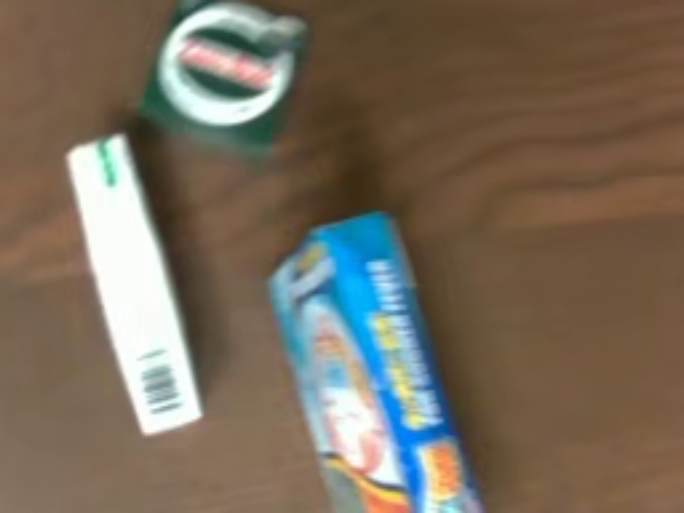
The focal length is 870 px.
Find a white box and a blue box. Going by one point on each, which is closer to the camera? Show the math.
White box: at (137, 316), depth ≈ 34.8 cm
Blue box: at (404, 455), depth ≈ 29.3 cm
Comparison: 29.3 < 34.8
Closer to the camera: blue box
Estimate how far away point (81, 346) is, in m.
0.396
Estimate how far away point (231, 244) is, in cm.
40.5
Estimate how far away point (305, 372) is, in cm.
38.2
